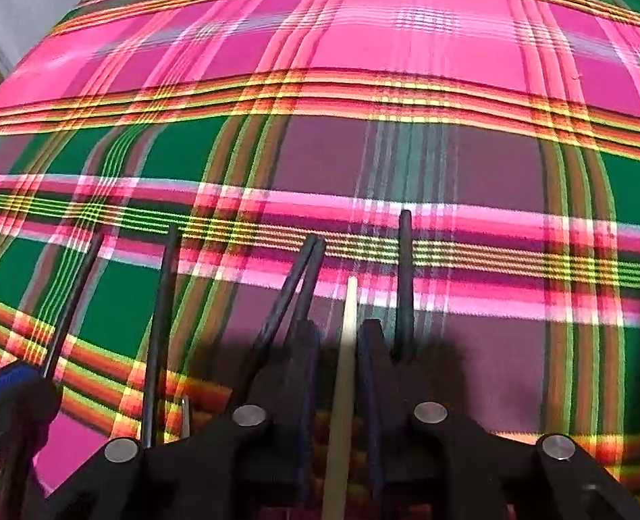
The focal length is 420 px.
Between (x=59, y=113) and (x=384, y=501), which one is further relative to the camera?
(x=59, y=113)

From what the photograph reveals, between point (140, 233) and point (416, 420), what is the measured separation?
134 millimetres

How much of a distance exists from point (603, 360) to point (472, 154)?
0.297ft

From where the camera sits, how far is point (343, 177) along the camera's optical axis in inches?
6.13

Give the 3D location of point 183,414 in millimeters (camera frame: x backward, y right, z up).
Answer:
(-125, -44, -51)

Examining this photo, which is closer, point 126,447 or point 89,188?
point 126,447

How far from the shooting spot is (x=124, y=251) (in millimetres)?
160

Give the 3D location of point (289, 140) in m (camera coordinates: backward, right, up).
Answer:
(-0.169, -0.013, 0.050)

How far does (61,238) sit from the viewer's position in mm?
171

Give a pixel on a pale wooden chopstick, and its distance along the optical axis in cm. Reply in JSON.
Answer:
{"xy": [345, 383], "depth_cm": 11.7}

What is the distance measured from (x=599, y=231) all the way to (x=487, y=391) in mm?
73

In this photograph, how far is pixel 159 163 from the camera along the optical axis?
0.583ft

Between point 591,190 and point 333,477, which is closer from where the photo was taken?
point 333,477

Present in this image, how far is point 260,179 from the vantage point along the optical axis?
0.162 m

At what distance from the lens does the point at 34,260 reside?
0.168 meters

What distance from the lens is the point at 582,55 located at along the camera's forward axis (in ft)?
0.564

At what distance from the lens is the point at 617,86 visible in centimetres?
15.9

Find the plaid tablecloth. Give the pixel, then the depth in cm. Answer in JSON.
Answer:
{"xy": [402, 80], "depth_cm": 17.3}

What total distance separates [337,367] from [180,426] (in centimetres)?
5.5
